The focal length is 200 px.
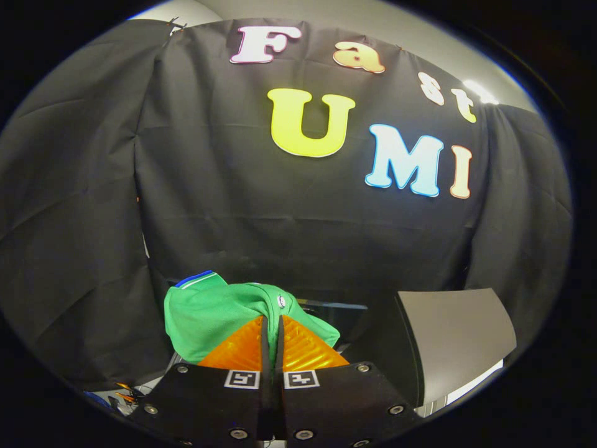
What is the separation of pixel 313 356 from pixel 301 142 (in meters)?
0.732

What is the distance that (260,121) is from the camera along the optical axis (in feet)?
2.033

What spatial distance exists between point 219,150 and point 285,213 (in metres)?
0.354

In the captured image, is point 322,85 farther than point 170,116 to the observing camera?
Yes

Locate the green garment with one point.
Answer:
(214, 312)

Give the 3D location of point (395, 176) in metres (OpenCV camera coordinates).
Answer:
(0.398, -0.224, 0.749)

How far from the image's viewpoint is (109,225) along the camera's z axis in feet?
1.389

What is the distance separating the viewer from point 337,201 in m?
0.779

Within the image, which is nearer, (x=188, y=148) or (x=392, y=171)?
(x=188, y=148)

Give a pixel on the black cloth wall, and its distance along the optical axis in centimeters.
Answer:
[273,224], 76.5 centimeters

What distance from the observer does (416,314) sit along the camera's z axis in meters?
0.287

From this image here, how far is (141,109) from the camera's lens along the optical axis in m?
0.413

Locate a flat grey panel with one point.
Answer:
(456, 336)

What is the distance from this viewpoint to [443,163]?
2.331 feet

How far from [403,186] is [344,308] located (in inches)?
26.57

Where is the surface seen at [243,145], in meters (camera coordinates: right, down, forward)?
(-0.182, -0.313, 0.636)

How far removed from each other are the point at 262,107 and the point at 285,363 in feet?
2.507

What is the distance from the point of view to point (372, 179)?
75.8cm

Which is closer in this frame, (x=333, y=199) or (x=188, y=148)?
(x=188, y=148)

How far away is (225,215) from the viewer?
0.697 meters
